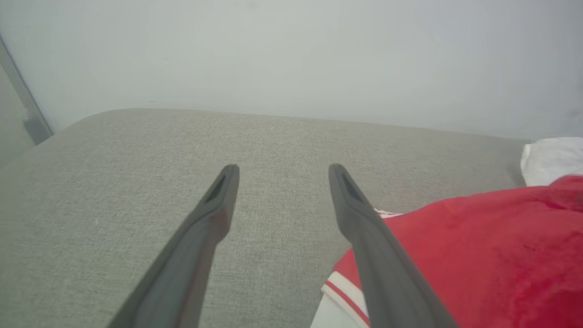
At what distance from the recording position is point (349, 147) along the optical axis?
32.8 cm

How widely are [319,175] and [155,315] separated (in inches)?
9.11

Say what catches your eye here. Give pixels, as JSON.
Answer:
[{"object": "garment", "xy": [484, 251]}]

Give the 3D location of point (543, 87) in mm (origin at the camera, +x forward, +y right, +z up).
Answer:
(515, 623, 189)

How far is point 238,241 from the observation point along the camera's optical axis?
19.9 cm

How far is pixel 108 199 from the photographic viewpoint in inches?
8.90

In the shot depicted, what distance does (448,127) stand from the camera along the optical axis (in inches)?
23.22

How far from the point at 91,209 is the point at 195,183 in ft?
0.319

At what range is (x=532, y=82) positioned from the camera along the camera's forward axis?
0.510 metres

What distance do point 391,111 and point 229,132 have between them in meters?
0.420

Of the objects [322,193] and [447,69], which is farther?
[447,69]

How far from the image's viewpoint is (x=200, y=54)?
19.51 inches

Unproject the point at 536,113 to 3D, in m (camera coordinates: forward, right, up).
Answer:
(0.557, 0.646, 0.132)

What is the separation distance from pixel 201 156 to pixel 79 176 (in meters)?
0.134

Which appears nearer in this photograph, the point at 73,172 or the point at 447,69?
the point at 73,172

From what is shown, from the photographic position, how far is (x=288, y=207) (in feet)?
0.760

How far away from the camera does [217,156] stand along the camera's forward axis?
29.0cm

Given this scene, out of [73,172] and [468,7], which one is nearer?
[73,172]
